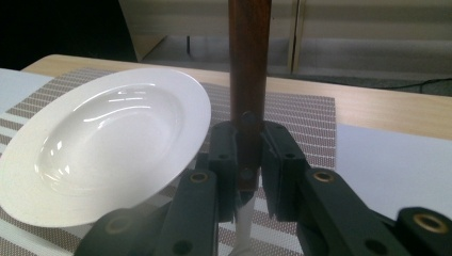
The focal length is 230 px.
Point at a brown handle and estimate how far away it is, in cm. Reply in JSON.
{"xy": [248, 11], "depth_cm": 7.4}
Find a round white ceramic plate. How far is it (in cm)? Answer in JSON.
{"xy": [107, 144], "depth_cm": 26.1}
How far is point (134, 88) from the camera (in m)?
0.30
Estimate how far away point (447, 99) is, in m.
0.28
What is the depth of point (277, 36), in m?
1.32
